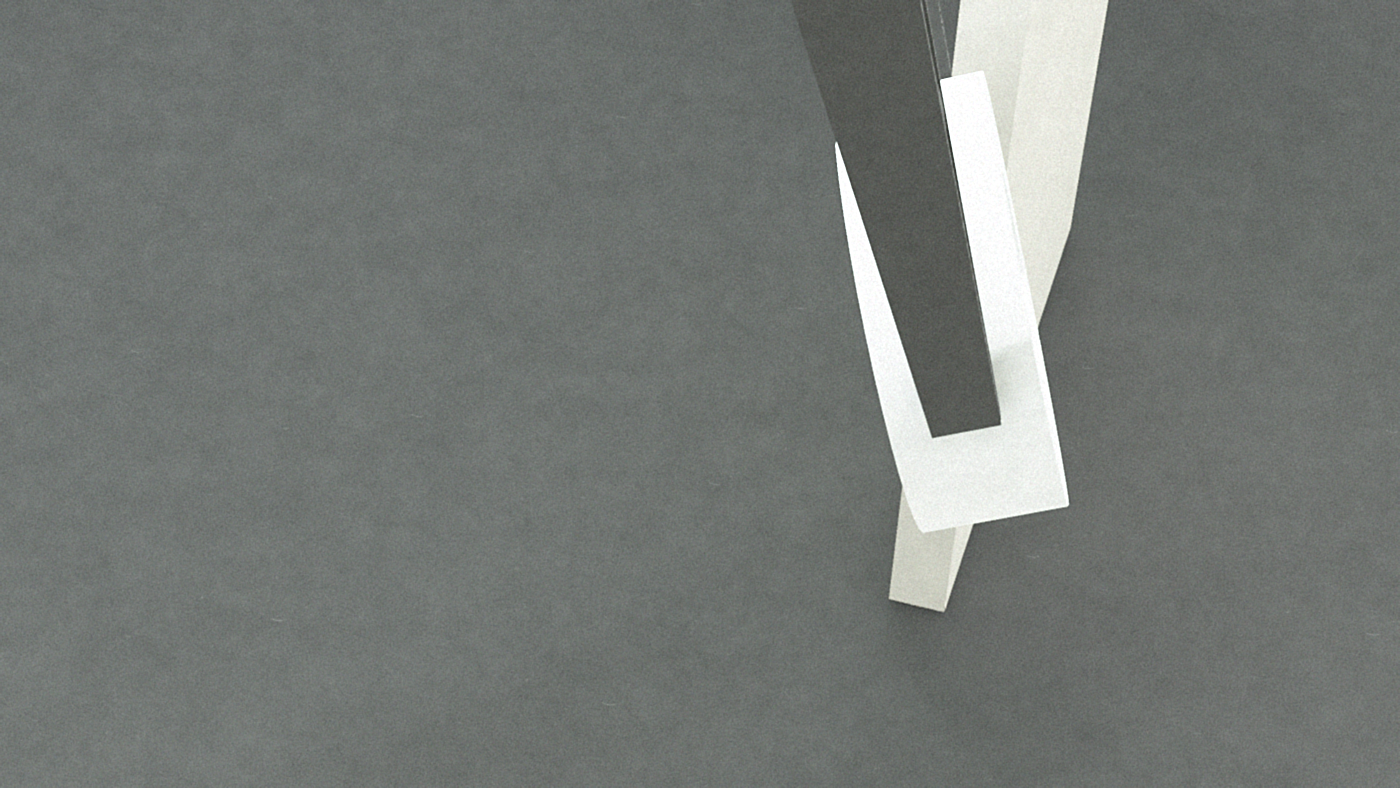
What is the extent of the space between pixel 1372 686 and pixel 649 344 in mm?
709

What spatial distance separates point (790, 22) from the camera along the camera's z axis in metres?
2.525

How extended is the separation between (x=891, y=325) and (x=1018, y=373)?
0.053 feet

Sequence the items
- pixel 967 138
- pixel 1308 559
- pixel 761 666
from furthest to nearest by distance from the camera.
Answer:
pixel 1308 559, pixel 761 666, pixel 967 138

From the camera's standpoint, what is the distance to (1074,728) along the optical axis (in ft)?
5.417

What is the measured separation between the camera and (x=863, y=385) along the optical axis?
1981mm

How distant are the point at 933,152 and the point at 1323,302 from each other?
1.972 meters

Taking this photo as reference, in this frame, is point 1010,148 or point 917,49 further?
point 1010,148

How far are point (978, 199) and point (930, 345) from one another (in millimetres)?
22

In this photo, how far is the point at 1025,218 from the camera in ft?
5.576

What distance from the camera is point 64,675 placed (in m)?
1.658

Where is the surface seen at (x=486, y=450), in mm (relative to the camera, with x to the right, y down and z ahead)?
(-185, 49, 1889)

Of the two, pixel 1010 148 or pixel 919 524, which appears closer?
pixel 919 524

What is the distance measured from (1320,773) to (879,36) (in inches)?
59.40

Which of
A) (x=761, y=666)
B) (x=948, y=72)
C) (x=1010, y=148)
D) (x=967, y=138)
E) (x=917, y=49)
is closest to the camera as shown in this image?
(x=917, y=49)

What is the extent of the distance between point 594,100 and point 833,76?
2.171 metres

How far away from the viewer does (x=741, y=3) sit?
100.70 inches

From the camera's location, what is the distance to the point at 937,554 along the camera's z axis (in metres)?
1.709

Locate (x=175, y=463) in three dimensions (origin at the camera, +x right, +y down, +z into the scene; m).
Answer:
(-0.447, 0.059, 1.860)

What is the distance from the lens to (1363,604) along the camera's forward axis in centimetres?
177.2

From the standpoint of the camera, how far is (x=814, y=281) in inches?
83.06

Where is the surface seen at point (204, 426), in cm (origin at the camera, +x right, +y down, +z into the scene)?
(-43.2, 2.8, 190.1)

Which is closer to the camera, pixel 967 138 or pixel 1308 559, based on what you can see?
pixel 967 138
